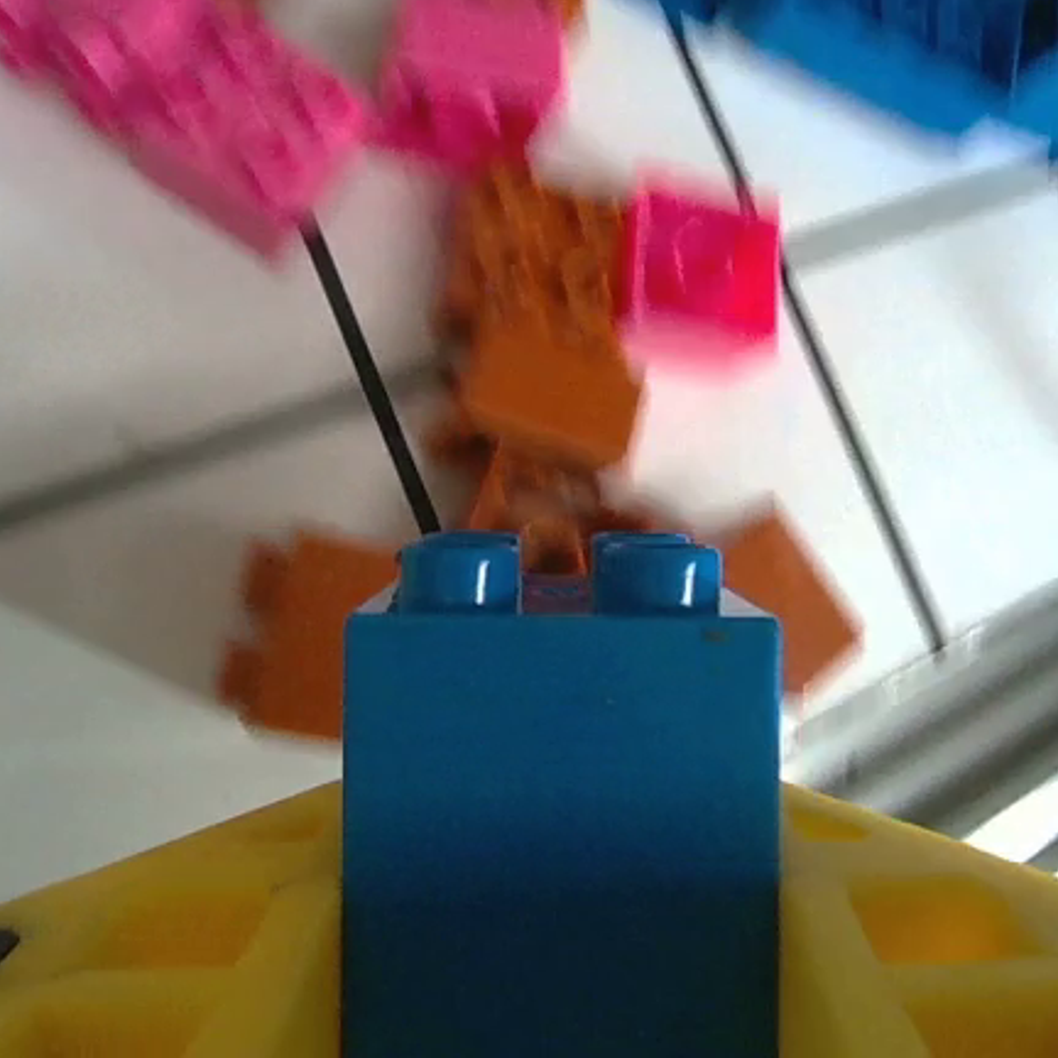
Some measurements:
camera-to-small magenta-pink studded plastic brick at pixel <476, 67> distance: 7 inches
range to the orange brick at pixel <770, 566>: 7 inches
